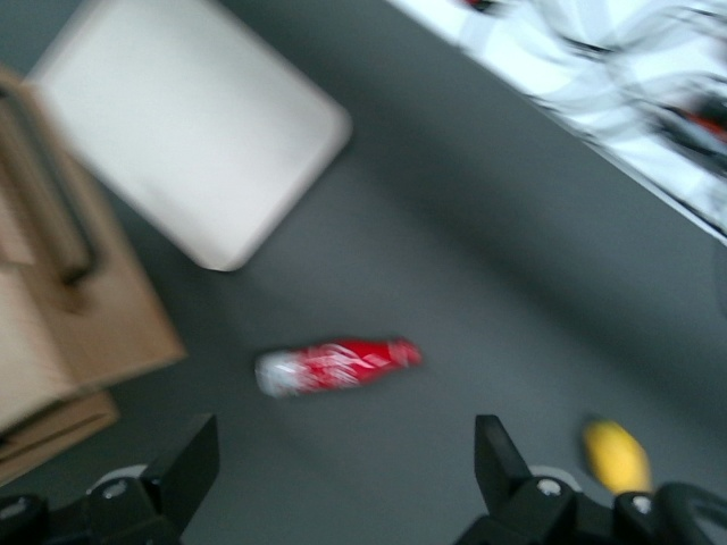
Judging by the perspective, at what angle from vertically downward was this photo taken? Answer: 5 degrees.
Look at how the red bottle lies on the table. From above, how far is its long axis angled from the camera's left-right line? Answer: 11 degrees.
